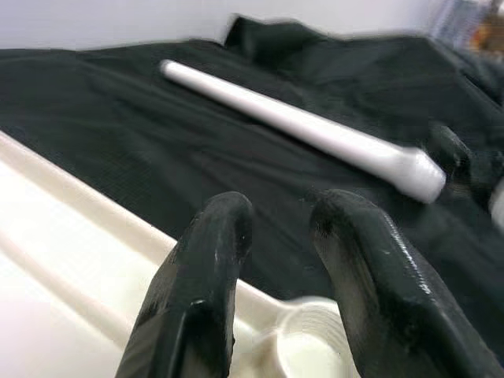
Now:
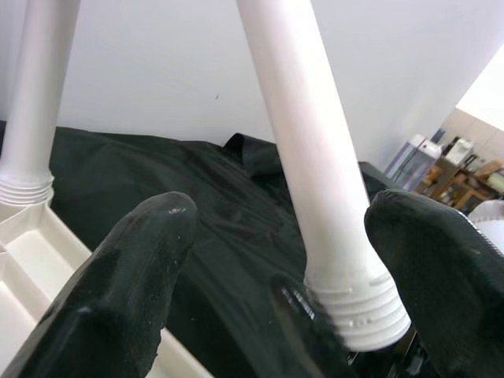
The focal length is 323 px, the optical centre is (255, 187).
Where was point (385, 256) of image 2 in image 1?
on the gripper
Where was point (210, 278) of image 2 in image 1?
[211, 166]
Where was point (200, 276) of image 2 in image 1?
[197, 165]
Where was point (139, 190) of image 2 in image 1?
[113, 87]
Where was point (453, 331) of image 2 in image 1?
on the gripper
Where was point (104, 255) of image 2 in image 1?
on the gripper
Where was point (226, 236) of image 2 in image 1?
[229, 124]
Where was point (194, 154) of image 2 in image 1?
[183, 51]
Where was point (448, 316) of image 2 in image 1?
on the gripper
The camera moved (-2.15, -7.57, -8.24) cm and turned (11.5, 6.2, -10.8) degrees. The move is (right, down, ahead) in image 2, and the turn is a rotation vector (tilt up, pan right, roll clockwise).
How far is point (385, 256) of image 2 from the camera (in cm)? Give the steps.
Same point in image 1: it moves with the camera, so can't triangulate
Depth ≈ 9.1 cm
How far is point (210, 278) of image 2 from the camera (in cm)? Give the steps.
Same point in image 1: (211, 166)
Lens distortion: small
Without the rotation = (211, 166) rotated by (-11.5, -6.2, 10.8) degrees = (173, 220)
Disparity in y = 220 - 278 = -58 px
Pixels from centre = 220 - 187 = 33 px
Depth = (focal length × move down - pixels from centre × move ahead) / disparity = (323 × (-7.57) - 33 × (-8.24)) / (-58) = (-2445.11 - (-271.92)) / (-58) = -2173.19 / (-58) = 37.5 cm
